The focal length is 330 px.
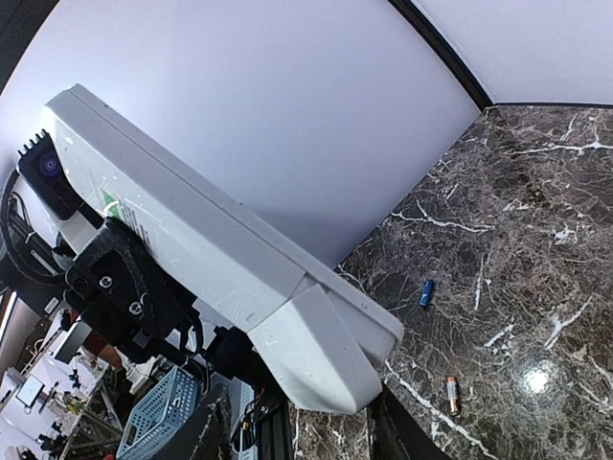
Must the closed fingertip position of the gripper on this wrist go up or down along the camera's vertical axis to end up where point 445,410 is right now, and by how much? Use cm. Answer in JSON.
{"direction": "down", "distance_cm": 13.7}

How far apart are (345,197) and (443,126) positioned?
0.30 metres

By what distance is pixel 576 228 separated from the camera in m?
0.29

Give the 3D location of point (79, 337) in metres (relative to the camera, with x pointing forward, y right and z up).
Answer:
(0.887, -0.723, -0.355)

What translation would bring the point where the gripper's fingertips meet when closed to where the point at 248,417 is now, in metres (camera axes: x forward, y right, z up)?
(0.452, -0.093, -0.298)

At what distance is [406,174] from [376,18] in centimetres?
36.7

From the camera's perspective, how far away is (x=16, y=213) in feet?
2.09

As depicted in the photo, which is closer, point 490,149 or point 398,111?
point 490,149

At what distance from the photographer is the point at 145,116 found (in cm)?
62.0

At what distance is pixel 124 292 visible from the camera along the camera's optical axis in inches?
5.98

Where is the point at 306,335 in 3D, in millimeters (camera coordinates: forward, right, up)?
(83, 2, -27)

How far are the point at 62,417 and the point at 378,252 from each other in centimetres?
333.4

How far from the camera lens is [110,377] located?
302.2 cm

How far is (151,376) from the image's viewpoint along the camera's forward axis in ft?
3.96

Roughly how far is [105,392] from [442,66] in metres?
3.95

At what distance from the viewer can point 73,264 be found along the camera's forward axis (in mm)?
155

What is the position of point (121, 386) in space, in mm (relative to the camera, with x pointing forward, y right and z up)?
(3039, -1981, -1746)

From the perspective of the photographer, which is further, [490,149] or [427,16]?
[427,16]

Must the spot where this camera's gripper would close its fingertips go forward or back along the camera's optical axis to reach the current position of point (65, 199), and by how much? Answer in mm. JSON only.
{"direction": "forward", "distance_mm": 70}

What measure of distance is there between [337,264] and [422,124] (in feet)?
1.26

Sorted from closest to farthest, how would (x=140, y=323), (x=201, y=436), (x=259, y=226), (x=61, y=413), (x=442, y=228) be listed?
(x=201, y=436), (x=259, y=226), (x=140, y=323), (x=442, y=228), (x=61, y=413)

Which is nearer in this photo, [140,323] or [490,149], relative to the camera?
[140,323]

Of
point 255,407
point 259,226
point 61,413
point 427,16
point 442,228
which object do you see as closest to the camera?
point 259,226

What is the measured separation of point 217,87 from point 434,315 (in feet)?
1.90

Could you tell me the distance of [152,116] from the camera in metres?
0.62

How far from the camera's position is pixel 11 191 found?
0.62 meters

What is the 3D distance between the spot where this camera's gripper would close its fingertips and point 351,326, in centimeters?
3.2
